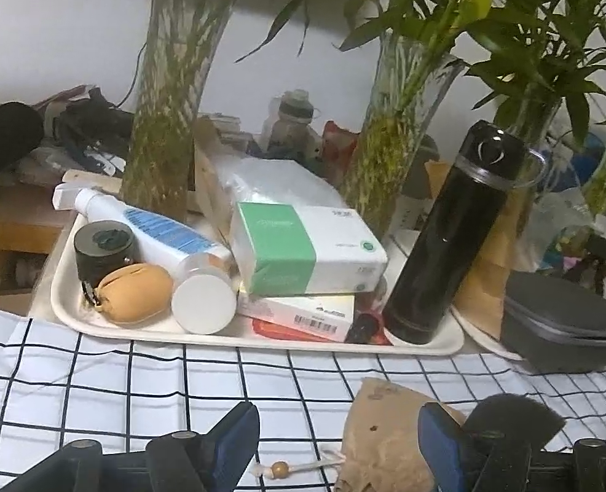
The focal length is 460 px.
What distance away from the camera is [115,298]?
341 mm

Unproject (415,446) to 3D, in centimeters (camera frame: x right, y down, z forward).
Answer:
(8.0, 14.3, 29.7)

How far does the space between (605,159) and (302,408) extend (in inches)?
27.15

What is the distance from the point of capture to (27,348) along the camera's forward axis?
0.980 ft

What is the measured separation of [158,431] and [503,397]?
0.927ft

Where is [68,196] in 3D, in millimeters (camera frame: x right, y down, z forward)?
(-257, -61, 453)

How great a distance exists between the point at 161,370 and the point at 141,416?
4.9 cm

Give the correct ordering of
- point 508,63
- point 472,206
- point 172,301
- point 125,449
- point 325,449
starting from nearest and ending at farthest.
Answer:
point 125,449 < point 325,449 < point 172,301 < point 472,206 < point 508,63

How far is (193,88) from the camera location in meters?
0.46

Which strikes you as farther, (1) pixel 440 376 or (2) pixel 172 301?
(1) pixel 440 376

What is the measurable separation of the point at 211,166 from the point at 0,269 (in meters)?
0.45

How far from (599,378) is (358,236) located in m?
0.40

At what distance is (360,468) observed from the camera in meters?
0.28

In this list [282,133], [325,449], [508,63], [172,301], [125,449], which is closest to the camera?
[125,449]

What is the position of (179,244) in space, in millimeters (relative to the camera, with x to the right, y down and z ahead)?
(-115, -3, 416)

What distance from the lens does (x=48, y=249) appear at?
2.050 ft

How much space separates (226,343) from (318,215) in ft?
0.52

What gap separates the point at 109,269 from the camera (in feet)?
1.22

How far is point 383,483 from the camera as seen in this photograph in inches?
10.63

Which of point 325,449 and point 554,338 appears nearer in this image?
point 325,449

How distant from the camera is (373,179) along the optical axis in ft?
1.71

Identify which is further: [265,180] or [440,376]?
[265,180]

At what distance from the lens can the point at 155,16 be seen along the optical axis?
39.5 centimetres
